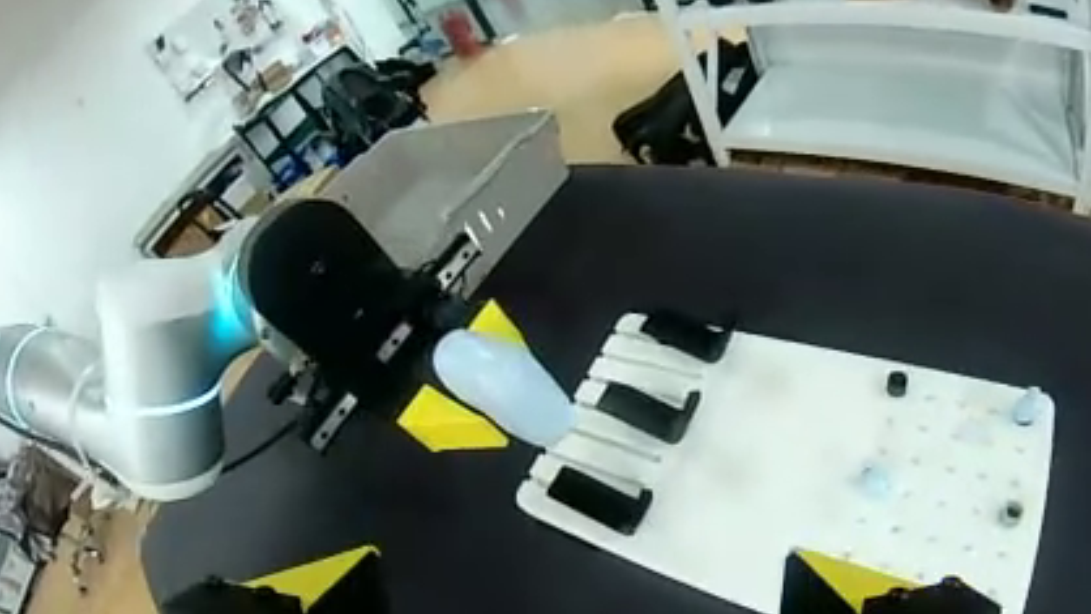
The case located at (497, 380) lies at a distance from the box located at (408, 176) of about 64.2 centimeters.
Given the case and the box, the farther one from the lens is the box.
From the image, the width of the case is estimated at 2.8 centimeters.
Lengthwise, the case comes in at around 5.7 centimeters.
